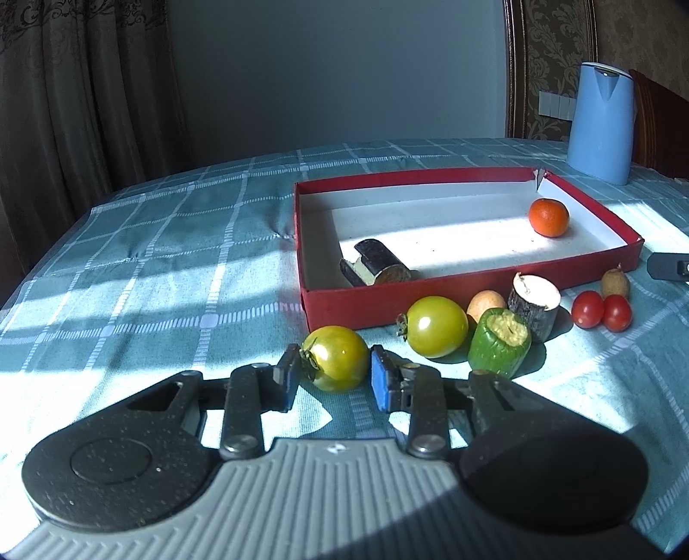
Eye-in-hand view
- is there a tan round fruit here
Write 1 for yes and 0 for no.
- 1
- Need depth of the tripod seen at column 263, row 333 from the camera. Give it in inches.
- not found
